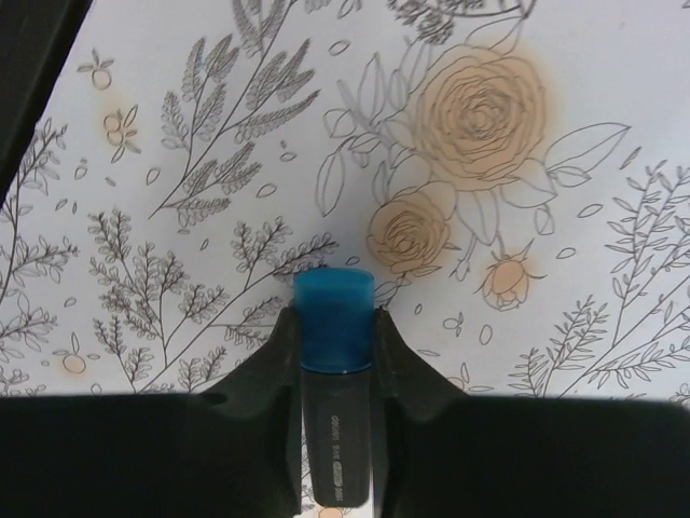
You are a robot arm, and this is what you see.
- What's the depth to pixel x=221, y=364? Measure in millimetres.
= 163
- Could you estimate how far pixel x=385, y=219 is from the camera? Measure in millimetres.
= 139
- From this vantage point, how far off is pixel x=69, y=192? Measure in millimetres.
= 139
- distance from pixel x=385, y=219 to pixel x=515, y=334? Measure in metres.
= 0.065
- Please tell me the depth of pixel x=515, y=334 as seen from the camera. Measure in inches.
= 6.1
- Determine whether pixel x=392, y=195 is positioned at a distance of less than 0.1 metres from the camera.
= no
